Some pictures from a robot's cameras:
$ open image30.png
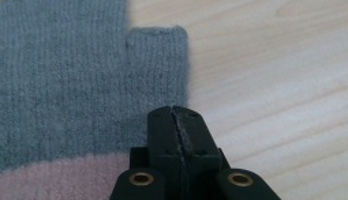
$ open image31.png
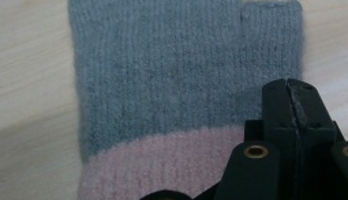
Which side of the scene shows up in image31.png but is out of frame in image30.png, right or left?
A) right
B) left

B

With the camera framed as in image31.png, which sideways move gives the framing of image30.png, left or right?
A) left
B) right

B

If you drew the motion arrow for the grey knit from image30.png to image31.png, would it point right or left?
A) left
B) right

B

